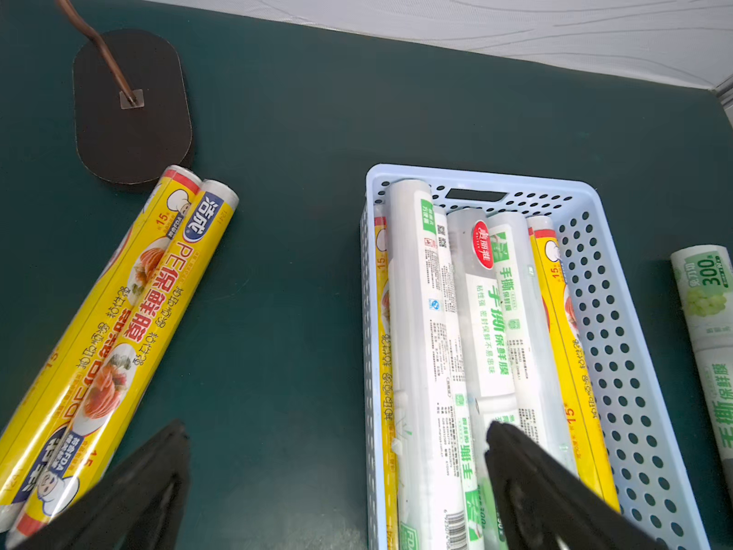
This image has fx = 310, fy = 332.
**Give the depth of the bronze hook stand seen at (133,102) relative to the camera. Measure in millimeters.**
approx. 332 millimeters

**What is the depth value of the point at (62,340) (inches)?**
approx. 9.4 inches

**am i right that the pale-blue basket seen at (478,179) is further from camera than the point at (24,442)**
yes

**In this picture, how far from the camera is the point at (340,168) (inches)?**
approx. 15.4 inches

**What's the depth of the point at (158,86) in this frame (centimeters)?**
approx. 34.9 centimeters

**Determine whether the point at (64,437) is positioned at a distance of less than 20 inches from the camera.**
yes

